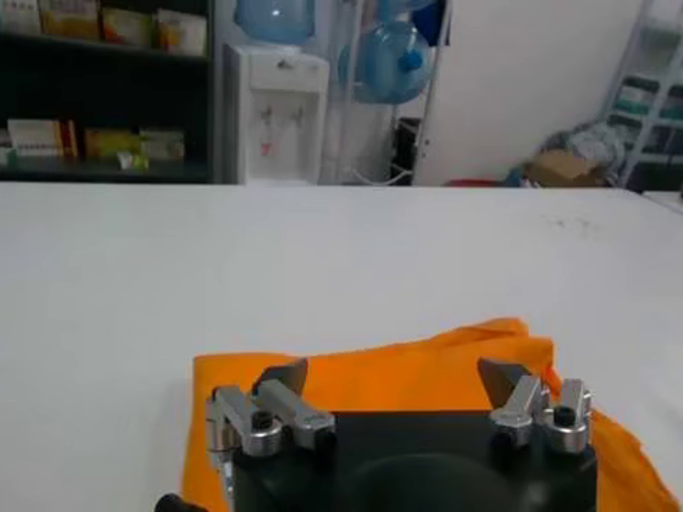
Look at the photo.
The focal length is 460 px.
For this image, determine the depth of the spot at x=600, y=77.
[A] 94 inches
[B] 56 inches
[A]
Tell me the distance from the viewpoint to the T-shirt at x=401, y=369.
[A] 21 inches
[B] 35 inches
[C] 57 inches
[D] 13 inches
[D]
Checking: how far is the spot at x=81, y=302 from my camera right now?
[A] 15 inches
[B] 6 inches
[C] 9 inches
[A]
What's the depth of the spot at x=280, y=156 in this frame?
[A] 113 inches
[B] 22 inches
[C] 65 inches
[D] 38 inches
[C]
